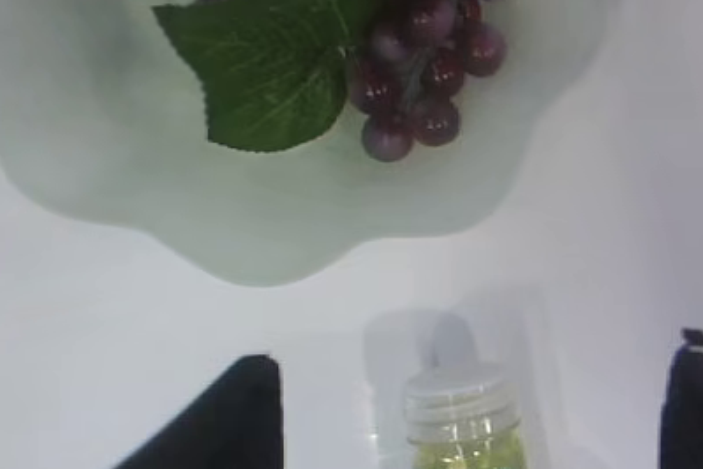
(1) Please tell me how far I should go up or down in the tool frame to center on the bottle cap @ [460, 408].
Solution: 0.109 m down
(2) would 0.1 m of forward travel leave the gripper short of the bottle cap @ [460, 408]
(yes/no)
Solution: yes
